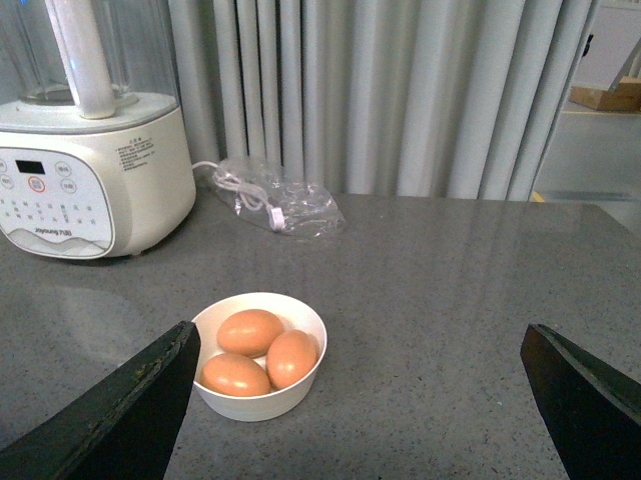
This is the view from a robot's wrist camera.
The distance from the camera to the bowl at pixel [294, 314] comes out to 367 millimetres.
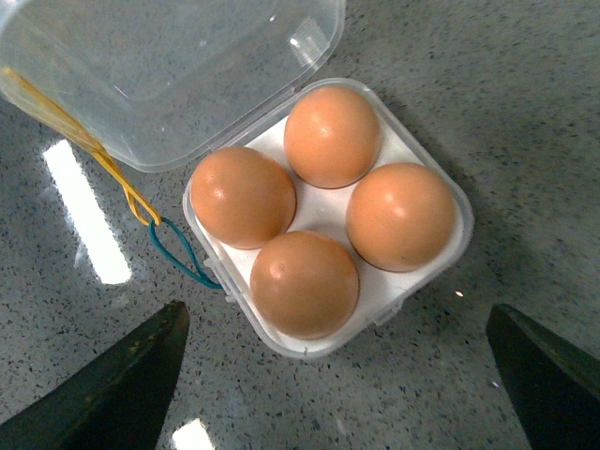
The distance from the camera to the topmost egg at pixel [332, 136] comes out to 144 millimetres.
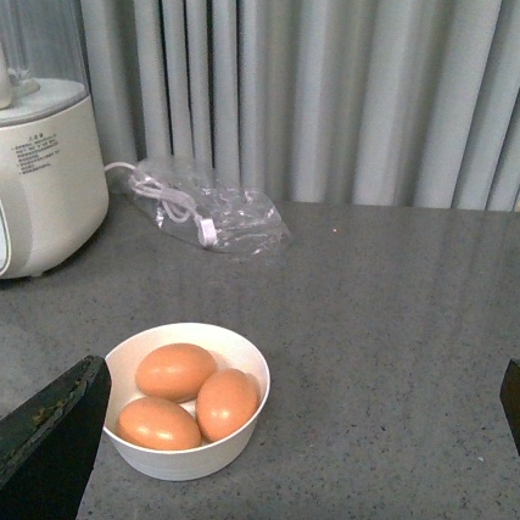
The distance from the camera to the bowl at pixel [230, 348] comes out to 365 millimetres.
